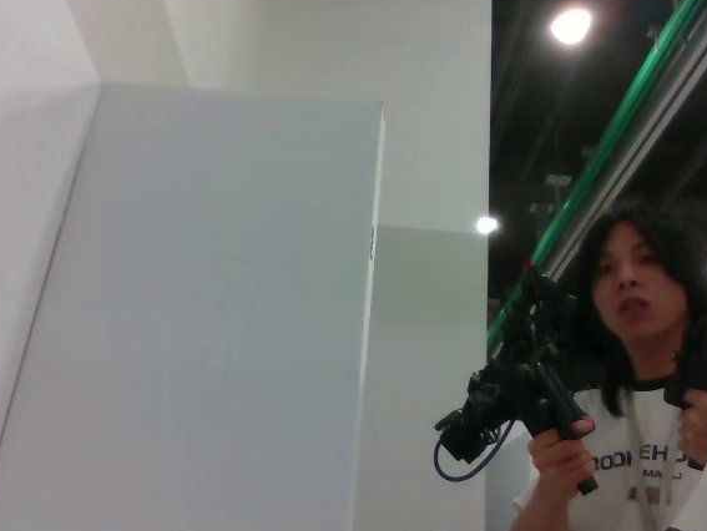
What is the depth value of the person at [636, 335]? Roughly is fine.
44 inches

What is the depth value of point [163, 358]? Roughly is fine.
35 inches

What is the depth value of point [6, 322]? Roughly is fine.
33 inches

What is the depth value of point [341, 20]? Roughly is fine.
98 inches

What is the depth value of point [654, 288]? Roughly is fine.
43 inches

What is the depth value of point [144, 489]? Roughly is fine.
33 inches

